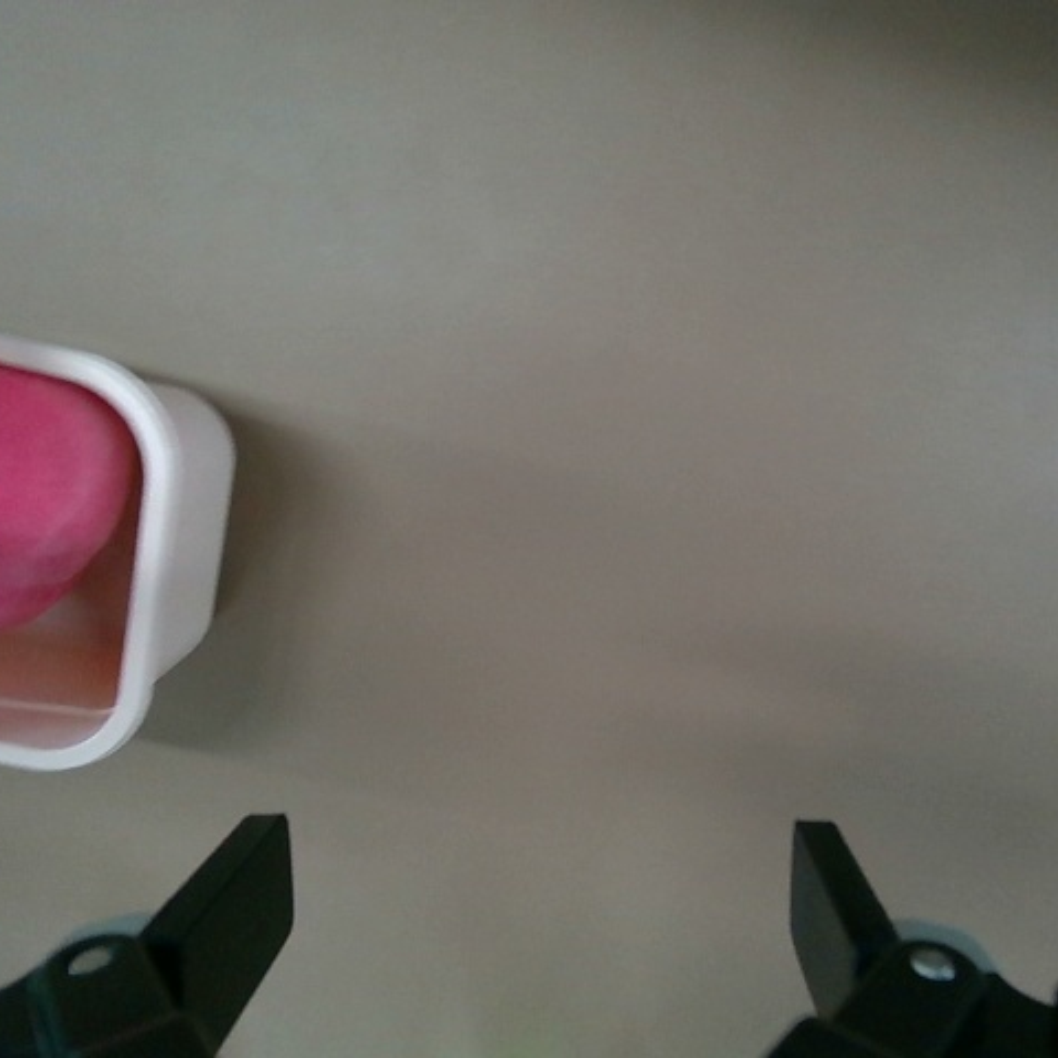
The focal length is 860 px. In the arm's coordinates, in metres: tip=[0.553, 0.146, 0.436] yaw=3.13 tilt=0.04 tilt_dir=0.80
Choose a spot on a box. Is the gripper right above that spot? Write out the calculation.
Box: pixel (173, 554)
Spot straight below the gripper: (601, 528)
Offset right in the picture ≈ -0.242 m
Offset up in the picture ≈ 0.005 m (measured parallel to the ground, though from here the point appears below the landing spot)
Picture right, in the arm's axes = (cos(yaw), sin(yaw)) = (cos(3.13), sin(3.13)) = (-1.000, 0.012)
Picture up, in the arm's axes = (-sin(yaw), cos(yaw)) = (-0.012, -1.000)
Move = offset right * picture right + offset up * picture up = -0.242 * (-1.000, 0.012) + 0.005 * (-0.012, -1.000) = (0.242, -0.008) m
New position = tip + move = (0.553, 0.146) + (0.242, -0.008) = (0.795, 0.138) m
Distance to move = sqrt(0.242^2 + (-0.008)^2) = 0.242 m
Lined up (within 0.02 m)? 0.242 >= 0.02, so no
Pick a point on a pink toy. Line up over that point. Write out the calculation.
Pink toy: pixel (40, 497)
Spot straight below the gripper: (601, 528)
Offset right in the picture ≈ -0.295 m
Offset up in the picture ≈ 0.043 m
Picture right, in the arm's axes = (cos(yaw), sin(yaw)) = (cos(3.13), sin(3.13)) = (-1.000, 0.012)
Picture up, in the arm's axes = (-sin(yaw), cos(yaw)) = (-0.012, -1.000)
Move = offset right * picture right + offset up * picture up = -0.295 * (-1.000, 0.012) + 0.043 * (-0.012, -1.000) = (0.294, -0.047) m
New position = tip + move = (0.553, 0.146) + (0.294, -0.047) = (0.847, 0.099) m
Distance to move = sqrt(0.294^2 + (-0.047)^2) = 0.298 m
Lined up before moving (within 0.02 m)? 0.298 >= 0.02, so no
